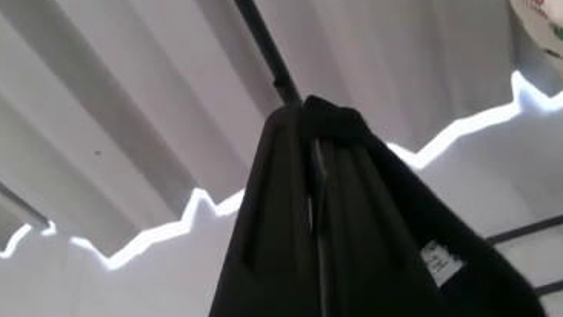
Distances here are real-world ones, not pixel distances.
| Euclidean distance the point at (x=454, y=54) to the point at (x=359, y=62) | 21 centimeters |
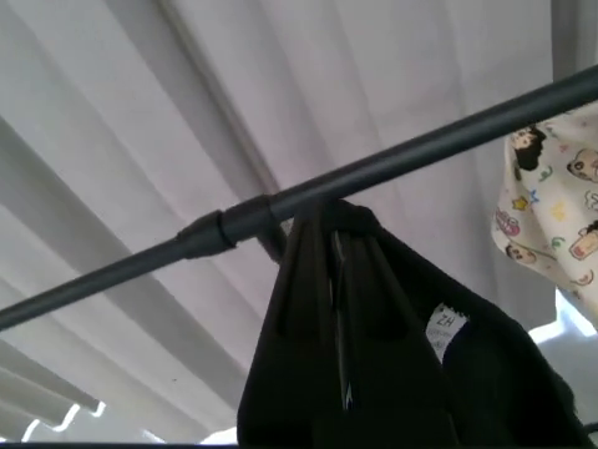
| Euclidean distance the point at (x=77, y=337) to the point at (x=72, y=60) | 69 centimeters |
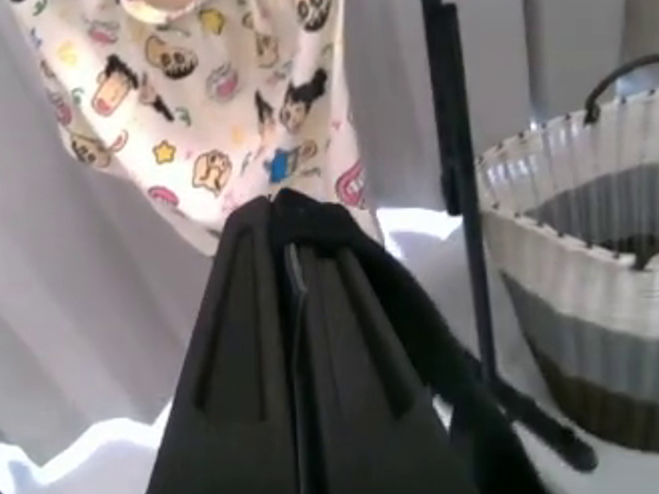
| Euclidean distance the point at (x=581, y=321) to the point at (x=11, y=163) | 81 centimeters |
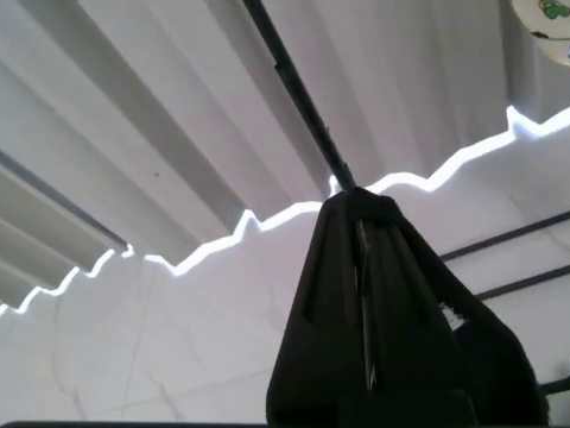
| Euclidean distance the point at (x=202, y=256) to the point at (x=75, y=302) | 57 centimeters |
